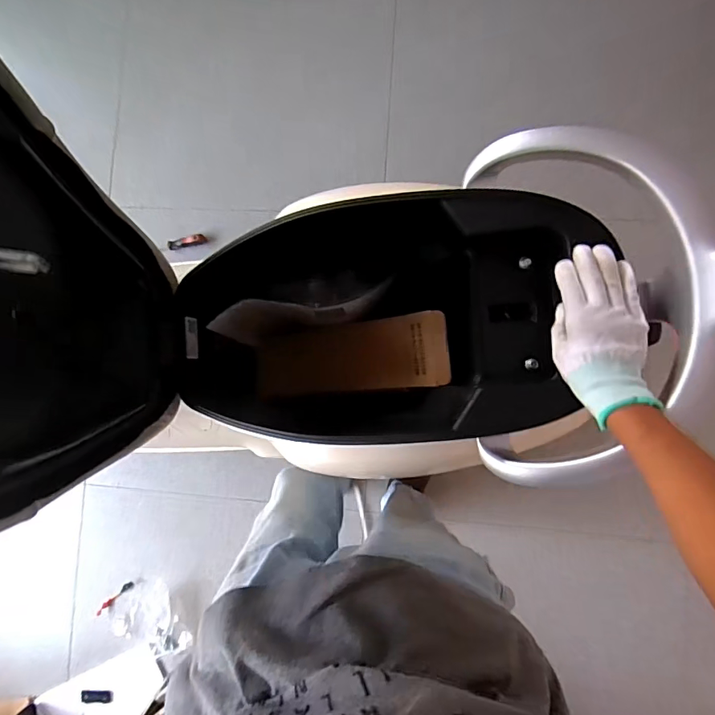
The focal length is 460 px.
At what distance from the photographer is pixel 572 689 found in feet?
3.58

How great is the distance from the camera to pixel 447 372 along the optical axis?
24.53 inches

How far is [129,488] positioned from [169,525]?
15.6cm

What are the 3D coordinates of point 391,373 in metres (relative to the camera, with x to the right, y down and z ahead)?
(0.051, 0.024, 0.687)

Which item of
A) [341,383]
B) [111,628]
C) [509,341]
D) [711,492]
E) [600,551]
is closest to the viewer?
[711,492]

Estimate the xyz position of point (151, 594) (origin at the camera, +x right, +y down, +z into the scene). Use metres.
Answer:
(-0.574, 0.659, 1.289)

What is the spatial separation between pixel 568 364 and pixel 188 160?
1383 millimetres

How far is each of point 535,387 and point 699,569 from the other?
250mm

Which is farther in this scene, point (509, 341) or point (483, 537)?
point (483, 537)

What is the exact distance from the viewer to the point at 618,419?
0.40m

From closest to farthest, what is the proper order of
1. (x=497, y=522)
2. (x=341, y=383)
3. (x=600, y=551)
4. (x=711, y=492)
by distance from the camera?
(x=711, y=492)
(x=341, y=383)
(x=600, y=551)
(x=497, y=522)

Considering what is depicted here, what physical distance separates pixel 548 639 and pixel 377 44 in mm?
1674

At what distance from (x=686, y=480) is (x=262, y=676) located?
330 millimetres

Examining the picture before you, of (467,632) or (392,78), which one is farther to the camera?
(392,78)

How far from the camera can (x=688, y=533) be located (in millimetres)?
320

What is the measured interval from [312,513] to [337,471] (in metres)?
0.19

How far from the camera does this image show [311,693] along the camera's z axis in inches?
10.07

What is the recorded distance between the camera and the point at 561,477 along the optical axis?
0.49m

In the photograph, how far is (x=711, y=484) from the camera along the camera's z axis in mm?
332

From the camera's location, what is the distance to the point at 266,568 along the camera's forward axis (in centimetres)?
49.3

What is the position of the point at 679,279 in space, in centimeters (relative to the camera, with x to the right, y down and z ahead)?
(31.1, -7.6, 44.8)

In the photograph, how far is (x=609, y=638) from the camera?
41.33 inches
